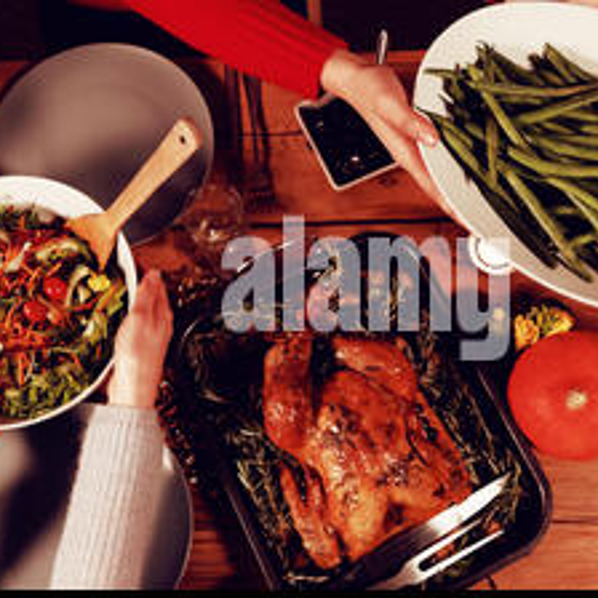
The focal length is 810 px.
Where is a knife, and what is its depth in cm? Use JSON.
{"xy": [417, 537], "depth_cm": 90.1}
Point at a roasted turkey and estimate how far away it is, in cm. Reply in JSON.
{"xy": [356, 444], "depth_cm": 92.1}
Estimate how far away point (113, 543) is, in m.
0.89
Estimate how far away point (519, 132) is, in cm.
81.8
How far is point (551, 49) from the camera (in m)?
0.84
